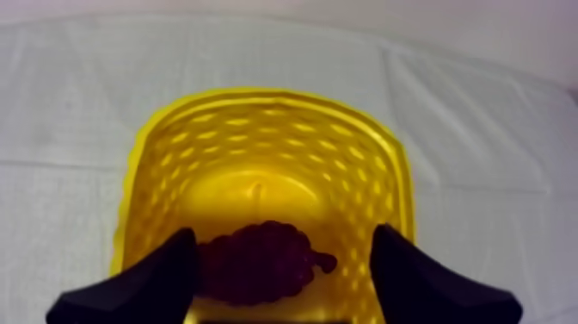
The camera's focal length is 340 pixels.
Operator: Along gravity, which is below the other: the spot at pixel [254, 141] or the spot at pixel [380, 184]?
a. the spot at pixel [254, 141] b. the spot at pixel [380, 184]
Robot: a.
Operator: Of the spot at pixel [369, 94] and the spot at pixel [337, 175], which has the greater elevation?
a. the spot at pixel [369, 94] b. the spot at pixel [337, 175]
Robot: b.
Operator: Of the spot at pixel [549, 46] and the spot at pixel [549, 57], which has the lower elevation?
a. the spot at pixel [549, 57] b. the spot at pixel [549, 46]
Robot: a.
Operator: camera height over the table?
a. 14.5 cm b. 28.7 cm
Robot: b.
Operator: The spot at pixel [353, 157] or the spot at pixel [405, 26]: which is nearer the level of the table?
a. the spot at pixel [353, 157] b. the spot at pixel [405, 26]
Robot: b.
